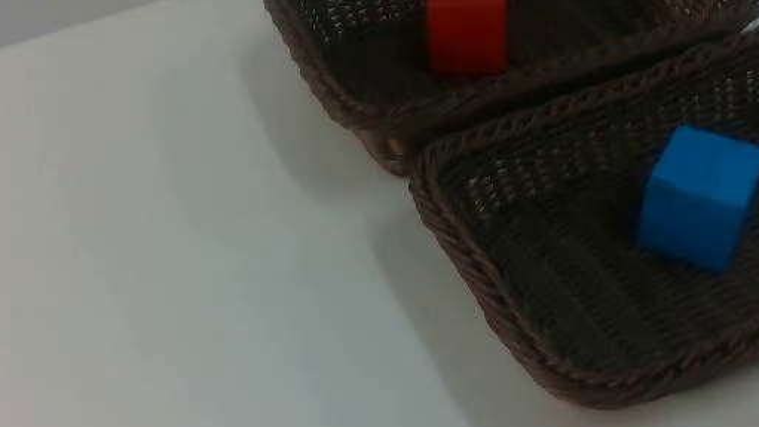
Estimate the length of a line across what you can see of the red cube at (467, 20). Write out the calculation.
Real size ≈ 5.0 cm
Edges: (427, 20), (505, 20)
Size in pixels = 505 - 427 = 78 px
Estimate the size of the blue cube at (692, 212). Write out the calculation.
Real size ≈ 6.8 cm
Edges: (677, 258), (719, 136)
Size in pixels = √((719 - 677)² + (258 - 136)²) = 129 px
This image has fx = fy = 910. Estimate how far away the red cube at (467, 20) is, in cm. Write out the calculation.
Distance from the camera = focal length × real size / size in pixels = 910 × 5.0 / 78 = 58.3 cm
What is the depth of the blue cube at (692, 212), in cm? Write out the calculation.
Distance from the camera = focal length × real size / size in pixels = 910 × 6.8 / 129 = 48.0 cm
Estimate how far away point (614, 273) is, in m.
0.502
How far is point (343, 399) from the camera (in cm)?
47.4
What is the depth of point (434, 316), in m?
0.505
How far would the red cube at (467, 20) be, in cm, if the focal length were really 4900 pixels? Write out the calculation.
Distance from the camera = focal length × real size / size in pixels = 4900 × 5.0 / 78 = 314.1 cm
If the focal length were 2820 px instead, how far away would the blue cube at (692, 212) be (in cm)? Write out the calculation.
Distance from the camera = focal length × real size / size in pixels = 2820 × 6.8 / 129 = 148.7 cm
